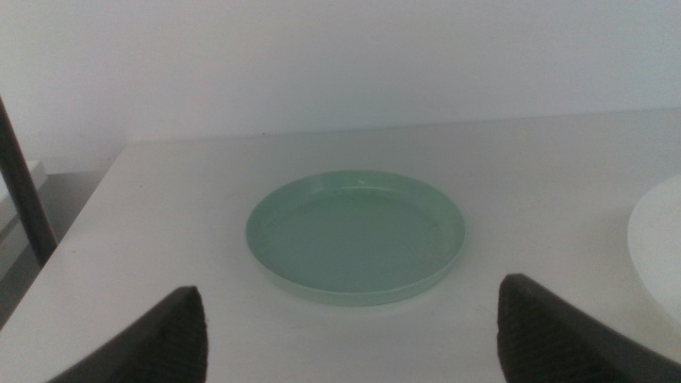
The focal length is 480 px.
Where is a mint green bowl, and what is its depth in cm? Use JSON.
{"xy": [356, 236], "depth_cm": 42.0}
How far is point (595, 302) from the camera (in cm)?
34.2
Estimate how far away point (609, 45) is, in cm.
60.2
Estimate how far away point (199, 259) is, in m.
0.406
